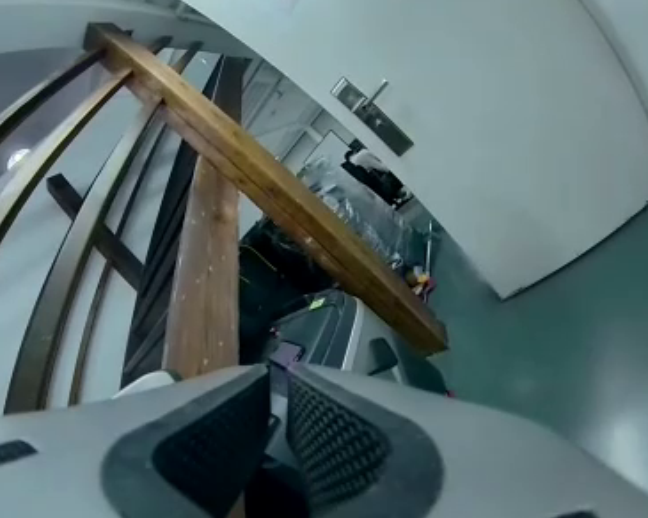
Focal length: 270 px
[INFO] more distant: the point at x=474, y=373 or the point at x=215, y=100: the point at x=215, y=100
[INFO] closest to lens, the point at x=260, y=158 or the point at x=400, y=48: the point at x=400, y=48
[INFO] camera-to-point at x=368, y=293 distance: 1.21 metres
[INFO] the point at x=221, y=47 distance to camera: 1.81 metres
[INFO] depth of the point at x=231, y=114: 1.41 metres
